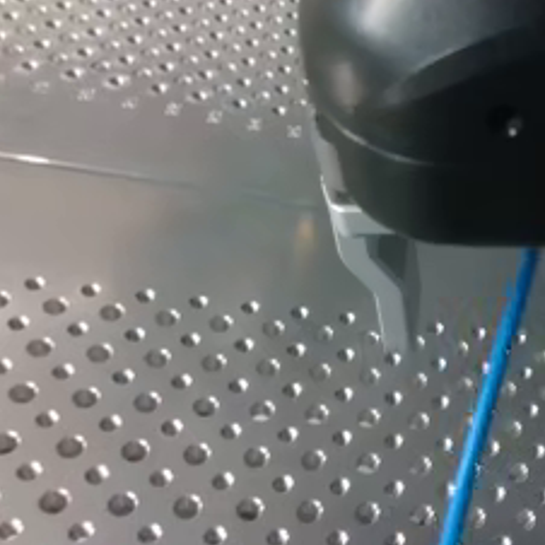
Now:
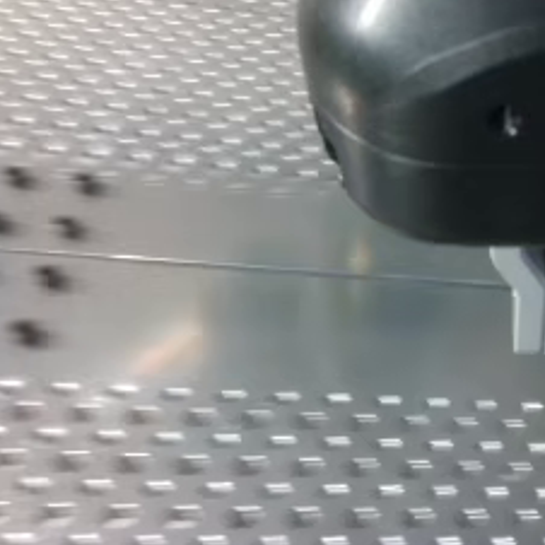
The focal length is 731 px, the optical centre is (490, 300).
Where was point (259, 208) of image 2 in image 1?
out of view
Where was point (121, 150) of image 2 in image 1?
out of view
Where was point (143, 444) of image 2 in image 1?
out of view
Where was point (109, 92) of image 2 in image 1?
out of view
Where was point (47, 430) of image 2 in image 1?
out of view
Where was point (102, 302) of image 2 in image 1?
out of view
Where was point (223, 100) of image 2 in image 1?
out of view
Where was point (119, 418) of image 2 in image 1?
out of view
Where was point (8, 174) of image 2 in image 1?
out of view
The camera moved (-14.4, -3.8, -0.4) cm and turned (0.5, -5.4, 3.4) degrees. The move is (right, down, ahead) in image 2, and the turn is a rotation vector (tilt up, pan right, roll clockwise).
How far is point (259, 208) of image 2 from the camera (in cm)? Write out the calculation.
Same point in image 1: out of view, so can't triangulate
Depth ≈ 35.8 cm
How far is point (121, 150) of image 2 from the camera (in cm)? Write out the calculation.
Same point in image 1: out of view, so can't triangulate
Depth ≈ 36.7 cm
